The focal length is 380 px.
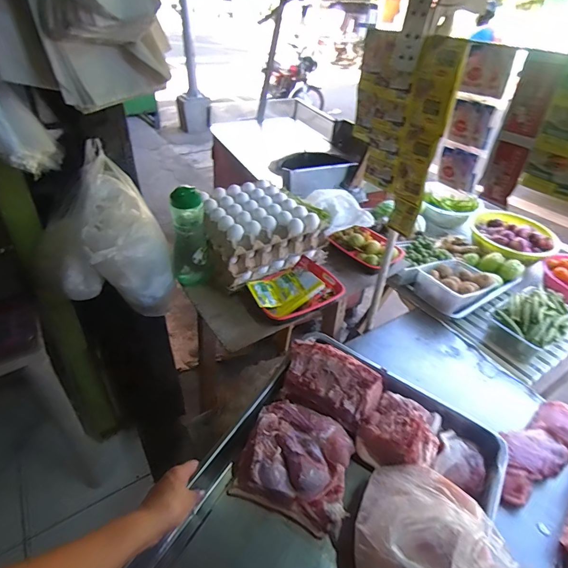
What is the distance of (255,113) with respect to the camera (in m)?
2.114

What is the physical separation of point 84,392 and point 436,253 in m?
1.284

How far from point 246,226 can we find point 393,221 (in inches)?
13.67

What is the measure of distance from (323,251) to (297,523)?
24.64 inches

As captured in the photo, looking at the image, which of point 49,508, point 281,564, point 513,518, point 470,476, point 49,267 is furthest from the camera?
point 49,508

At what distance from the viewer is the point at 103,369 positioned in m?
1.326

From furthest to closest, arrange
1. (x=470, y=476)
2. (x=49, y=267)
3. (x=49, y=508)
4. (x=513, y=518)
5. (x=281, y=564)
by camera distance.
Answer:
(x=49, y=508)
(x=49, y=267)
(x=513, y=518)
(x=470, y=476)
(x=281, y=564)

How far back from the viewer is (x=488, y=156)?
2.106 ft

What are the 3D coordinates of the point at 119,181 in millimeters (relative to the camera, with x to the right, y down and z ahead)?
(-392, -246, 886)

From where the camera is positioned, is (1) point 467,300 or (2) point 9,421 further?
(2) point 9,421

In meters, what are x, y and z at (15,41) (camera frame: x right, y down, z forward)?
(-0.484, -0.438, 0.648)

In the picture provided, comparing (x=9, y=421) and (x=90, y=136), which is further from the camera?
(x=9, y=421)

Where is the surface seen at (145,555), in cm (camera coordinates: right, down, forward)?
(-18.2, 35.3, 53.0)

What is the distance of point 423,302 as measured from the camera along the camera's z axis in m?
1.164

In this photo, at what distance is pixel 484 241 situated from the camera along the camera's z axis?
1352mm

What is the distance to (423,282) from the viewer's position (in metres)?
1.125

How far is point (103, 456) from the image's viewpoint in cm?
141.0

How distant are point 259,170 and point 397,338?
1397mm

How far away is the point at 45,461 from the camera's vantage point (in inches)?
54.47

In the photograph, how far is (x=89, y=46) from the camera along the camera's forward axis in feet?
2.075

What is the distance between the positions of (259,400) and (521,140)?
598 mm

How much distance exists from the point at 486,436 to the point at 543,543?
251 millimetres

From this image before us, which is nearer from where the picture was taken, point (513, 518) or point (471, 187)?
point (471, 187)
